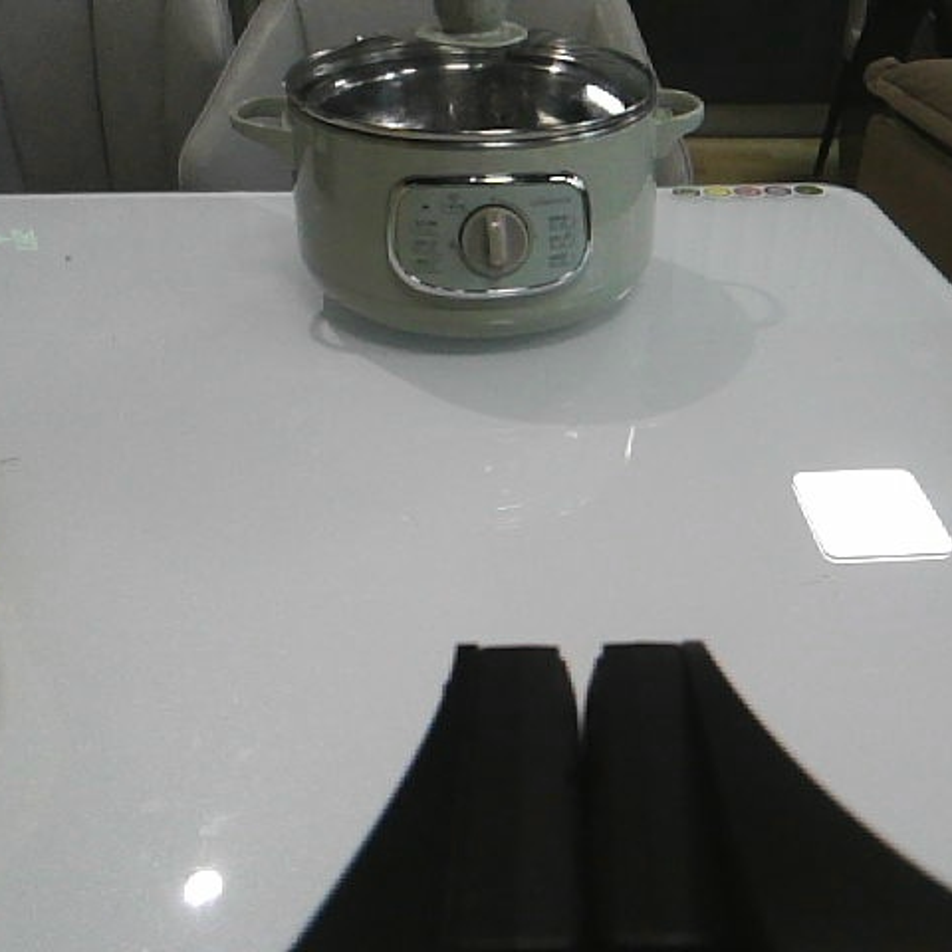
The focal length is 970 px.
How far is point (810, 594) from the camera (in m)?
0.452
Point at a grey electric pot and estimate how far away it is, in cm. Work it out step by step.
Position in the image: (478, 187)
Edge pixels: (464, 47), (475, 336)
Span in the image = sqrt((475 - 464)^2 + (336 - 47)^2) = 289 px
Real span: about 18.0 cm
Depth = focal length * real span / span in the image = 970 * 18.0 / 289 = 60.4 cm
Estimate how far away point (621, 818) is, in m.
0.092
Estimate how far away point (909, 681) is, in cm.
41.4
